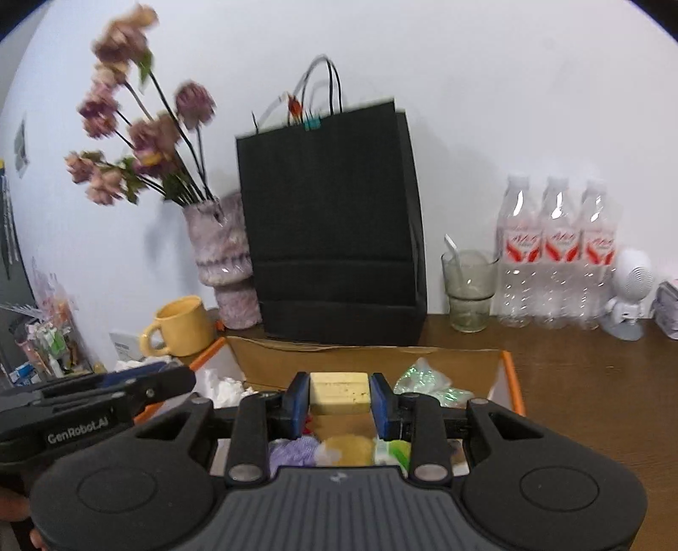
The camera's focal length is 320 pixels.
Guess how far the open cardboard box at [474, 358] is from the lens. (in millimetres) 287 millimetres
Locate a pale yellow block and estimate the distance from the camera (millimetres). [339, 391], 125 millimetres
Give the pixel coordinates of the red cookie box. red cookie box not found
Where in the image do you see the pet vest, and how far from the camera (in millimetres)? no pet vest in view
